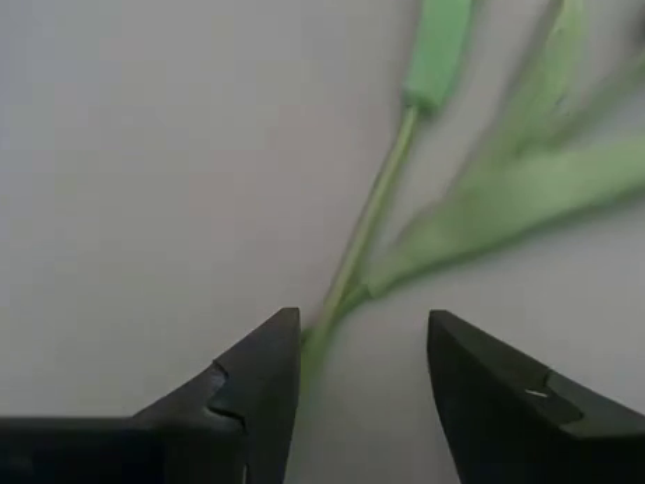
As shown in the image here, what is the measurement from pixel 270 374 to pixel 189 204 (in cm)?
8.6

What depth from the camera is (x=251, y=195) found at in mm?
139

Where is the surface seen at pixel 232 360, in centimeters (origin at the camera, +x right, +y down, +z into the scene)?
(-1.5, 2.0, 7.5)

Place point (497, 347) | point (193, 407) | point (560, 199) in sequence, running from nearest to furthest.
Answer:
point (193, 407)
point (497, 347)
point (560, 199)

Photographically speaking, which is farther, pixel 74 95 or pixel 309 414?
pixel 74 95

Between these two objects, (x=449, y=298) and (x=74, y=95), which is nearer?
(x=449, y=298)

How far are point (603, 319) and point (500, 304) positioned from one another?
0.92 inches

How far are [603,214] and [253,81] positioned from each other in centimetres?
11.3

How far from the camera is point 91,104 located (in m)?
0.166

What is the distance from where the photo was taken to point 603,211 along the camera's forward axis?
0.374ft

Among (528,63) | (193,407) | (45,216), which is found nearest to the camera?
(193,407)

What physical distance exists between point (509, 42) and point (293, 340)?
0.370ft

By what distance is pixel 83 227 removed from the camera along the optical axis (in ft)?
0.489

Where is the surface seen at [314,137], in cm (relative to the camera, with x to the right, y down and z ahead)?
(-0.3, -3.2, 14.1)

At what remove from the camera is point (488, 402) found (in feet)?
0.242

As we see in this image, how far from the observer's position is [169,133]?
15.4cm

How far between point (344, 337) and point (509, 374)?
5.3 cm

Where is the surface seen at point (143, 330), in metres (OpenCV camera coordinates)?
(-0.052, 0.026, 0.132)

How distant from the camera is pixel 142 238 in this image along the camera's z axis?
14.2 cm

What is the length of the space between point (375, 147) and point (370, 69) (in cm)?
2.9

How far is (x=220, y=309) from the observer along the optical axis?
12.9cm

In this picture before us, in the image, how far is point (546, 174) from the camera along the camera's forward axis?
109 millimetres

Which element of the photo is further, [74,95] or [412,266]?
[74,95]
